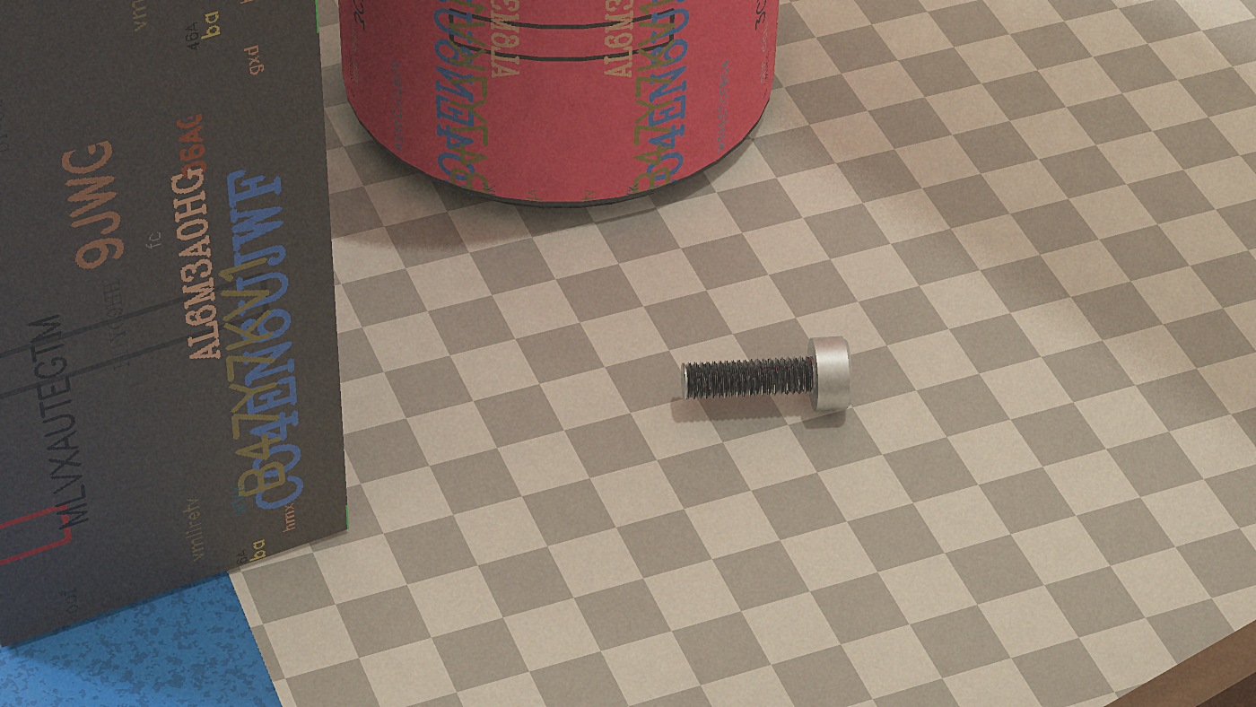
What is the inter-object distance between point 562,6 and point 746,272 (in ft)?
0.181

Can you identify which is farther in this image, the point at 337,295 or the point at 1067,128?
the point at 1067,128

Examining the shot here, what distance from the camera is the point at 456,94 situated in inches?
19.60

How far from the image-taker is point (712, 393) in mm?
476

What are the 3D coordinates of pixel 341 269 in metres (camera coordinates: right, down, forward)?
(-0.046, -0.014, 0.503)

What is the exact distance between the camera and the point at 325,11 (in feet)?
1.813

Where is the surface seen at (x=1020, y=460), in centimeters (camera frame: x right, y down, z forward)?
(6.0, 1.6, 47.5)

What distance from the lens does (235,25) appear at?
390 millimetres

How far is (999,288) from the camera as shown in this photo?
0.503 metres

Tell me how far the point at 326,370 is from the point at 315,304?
1.3 cm

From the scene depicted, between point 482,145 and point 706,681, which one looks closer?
point 706,681

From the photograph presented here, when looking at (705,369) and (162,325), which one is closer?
(162,325)

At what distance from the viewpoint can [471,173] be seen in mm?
508

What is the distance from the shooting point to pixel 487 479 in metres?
0.470

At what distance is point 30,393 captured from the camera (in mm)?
414

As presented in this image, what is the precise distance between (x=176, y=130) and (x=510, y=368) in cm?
10.3

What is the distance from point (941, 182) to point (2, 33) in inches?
7.69
